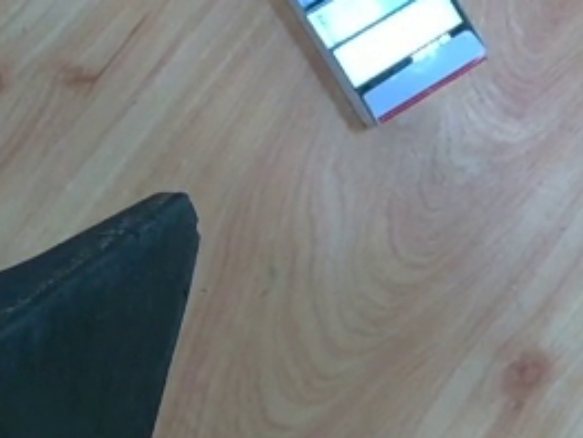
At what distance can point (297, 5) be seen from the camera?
0.224m

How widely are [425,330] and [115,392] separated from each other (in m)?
0.124

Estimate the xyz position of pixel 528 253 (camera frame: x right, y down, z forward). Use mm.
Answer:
(67, 10, 240)

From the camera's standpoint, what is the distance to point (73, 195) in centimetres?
22.1

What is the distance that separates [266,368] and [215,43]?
84mm

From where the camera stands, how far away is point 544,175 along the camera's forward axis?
0.241 meters

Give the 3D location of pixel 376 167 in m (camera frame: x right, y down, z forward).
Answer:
(0.023, -0.014, 0.233)

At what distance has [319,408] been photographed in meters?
0.230

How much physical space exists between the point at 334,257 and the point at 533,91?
7.4cm

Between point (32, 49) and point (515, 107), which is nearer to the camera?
point (32, 49)

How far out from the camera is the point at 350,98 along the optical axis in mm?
229

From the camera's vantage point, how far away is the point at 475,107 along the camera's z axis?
0.779ft

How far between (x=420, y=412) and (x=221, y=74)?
0.103 m

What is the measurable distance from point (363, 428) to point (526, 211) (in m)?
0.073

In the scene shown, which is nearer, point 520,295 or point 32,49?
point 32,49

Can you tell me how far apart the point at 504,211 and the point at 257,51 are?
0.266 ft

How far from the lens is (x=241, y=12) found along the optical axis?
22.7cm

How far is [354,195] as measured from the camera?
0.761 ft

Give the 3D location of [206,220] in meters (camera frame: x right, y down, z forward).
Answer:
(-0.021, 0.000, 0.226)

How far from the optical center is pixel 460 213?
237 millimetres
